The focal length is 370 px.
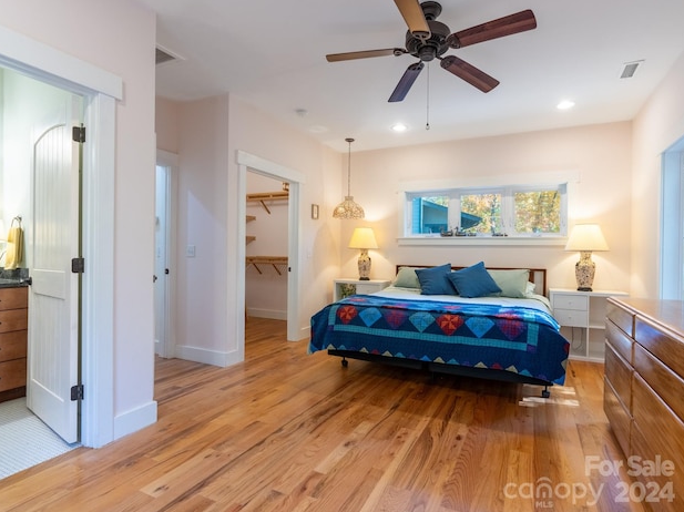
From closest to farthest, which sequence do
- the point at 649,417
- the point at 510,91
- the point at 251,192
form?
the point at 649,417 → the point at 510,91 → the point at 251,192

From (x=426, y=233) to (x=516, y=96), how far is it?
2.12 metres

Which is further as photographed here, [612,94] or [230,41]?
[612,94]

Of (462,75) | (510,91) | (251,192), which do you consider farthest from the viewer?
(251,192)

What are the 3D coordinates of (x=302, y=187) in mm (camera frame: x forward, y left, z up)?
(4705, 501, 859)

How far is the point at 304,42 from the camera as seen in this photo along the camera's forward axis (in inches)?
106

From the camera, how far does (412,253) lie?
517cm

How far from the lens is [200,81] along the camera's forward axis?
11.0ft

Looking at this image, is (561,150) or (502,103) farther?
(561,150)

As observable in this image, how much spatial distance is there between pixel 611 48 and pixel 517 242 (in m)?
2.33

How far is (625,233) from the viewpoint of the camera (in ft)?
13.5

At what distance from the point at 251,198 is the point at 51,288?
425cm

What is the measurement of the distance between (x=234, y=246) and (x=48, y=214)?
158 cm

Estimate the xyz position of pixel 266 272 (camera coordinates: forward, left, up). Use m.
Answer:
(6.37, 1.28, -0.27)

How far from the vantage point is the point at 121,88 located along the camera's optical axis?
7.24 feet

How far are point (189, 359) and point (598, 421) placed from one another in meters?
3.53

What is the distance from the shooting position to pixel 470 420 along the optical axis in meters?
2.52

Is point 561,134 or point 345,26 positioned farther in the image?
point 561,134

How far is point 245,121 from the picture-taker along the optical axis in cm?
383

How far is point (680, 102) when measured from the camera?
2760 millimetres

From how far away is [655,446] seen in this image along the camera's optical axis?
1530 millimetres

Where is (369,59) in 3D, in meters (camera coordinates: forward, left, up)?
(2.86, -0.21, 1.51)

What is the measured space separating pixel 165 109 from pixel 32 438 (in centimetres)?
302
